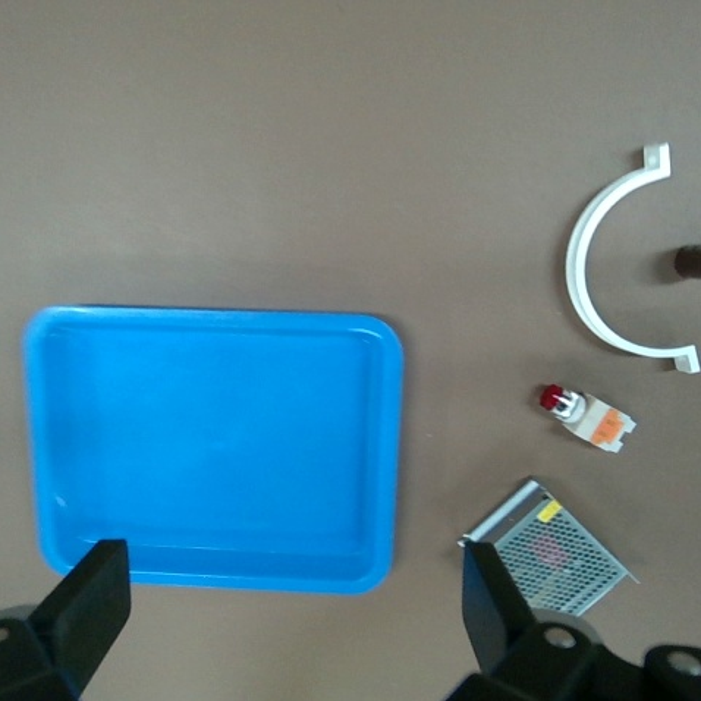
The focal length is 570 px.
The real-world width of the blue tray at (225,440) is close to 33.5cm.
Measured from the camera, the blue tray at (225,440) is 53.9cm away.
